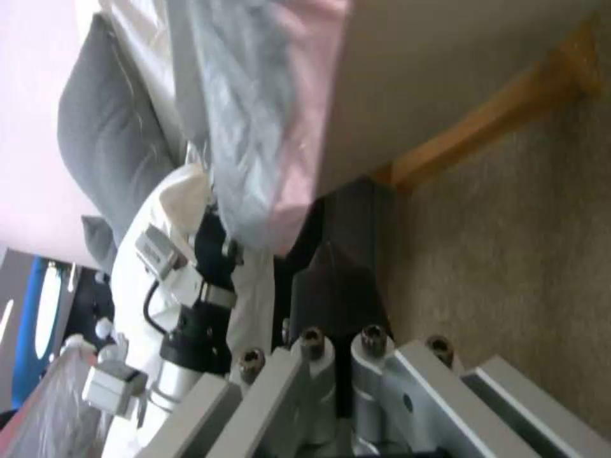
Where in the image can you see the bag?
[255, 121]

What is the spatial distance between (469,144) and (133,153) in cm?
71.1

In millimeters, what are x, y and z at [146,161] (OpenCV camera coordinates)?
(-347, -115, 669)

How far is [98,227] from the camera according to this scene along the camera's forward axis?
1.32m

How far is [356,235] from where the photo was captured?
762 millimetres

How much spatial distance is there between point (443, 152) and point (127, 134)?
686 millimetres

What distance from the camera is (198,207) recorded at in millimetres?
449

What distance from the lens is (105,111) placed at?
66.6 cm

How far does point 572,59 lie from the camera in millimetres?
457

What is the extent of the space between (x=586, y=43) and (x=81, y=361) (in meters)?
1.13

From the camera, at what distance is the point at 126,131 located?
2.189ft

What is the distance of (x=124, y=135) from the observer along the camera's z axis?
2.186ft

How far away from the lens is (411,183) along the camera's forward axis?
78.2 cm

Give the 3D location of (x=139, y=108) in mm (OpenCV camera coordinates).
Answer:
(-378, -210, 693)
